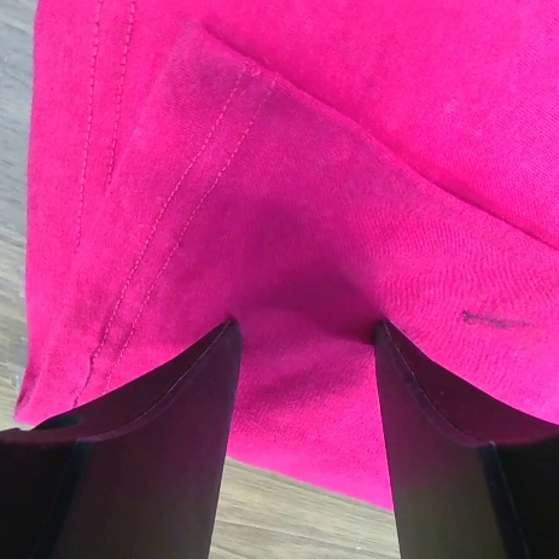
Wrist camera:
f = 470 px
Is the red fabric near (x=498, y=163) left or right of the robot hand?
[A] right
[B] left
[A] right
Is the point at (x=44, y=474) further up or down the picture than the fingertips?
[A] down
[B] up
[A] down
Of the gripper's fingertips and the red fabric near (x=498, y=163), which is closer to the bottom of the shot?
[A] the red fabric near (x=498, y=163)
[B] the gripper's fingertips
[B] the gripper's fingertips
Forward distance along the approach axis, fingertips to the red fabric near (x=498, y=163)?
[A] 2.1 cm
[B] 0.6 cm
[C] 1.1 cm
[A] 2.1 cm
